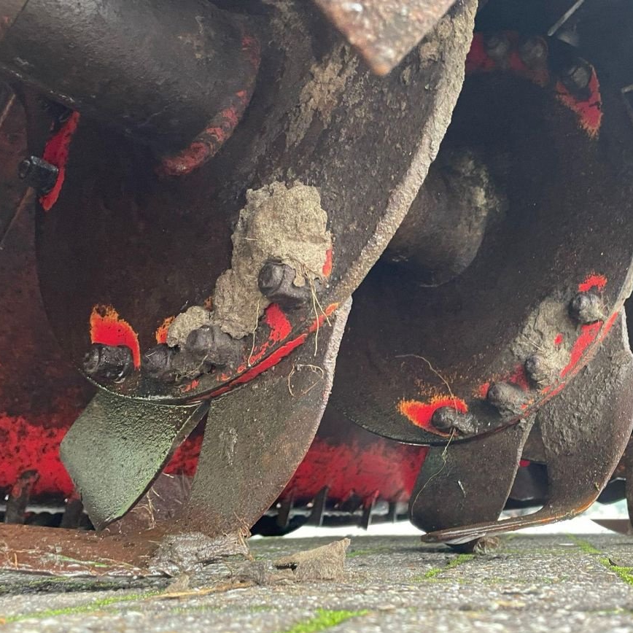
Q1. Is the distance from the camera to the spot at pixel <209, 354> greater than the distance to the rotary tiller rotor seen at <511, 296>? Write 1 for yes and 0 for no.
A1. 0

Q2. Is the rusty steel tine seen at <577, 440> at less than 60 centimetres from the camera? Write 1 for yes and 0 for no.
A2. 0

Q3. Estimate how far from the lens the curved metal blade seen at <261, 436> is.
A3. 60.5 centimetres

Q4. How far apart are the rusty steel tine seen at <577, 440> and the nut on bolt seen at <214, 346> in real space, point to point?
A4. 29.9 centimetres

